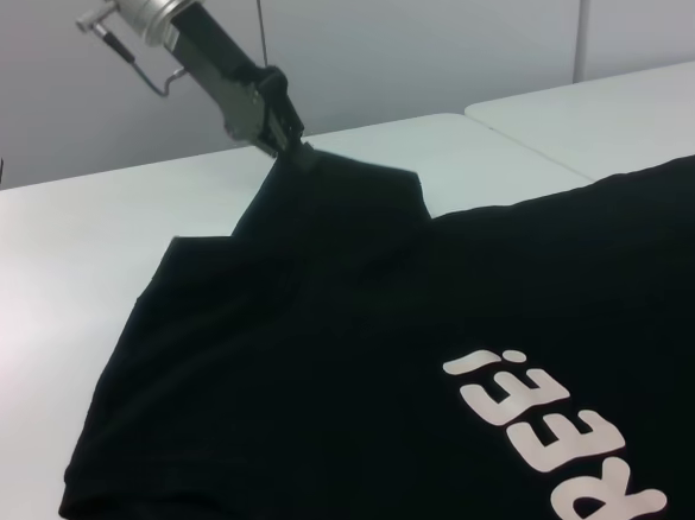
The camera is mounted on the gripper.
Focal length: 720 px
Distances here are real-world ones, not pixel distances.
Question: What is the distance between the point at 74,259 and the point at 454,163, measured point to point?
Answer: around 0.365 metres

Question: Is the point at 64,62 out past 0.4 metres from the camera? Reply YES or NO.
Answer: YES

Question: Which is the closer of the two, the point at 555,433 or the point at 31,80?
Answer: the point at 555,433

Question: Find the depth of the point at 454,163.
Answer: around 0.718 metres

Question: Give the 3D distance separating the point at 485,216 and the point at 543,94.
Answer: around 0.386 metres

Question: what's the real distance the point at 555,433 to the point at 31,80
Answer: around 0.690 metres

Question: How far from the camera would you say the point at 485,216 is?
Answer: around 0.585 metres

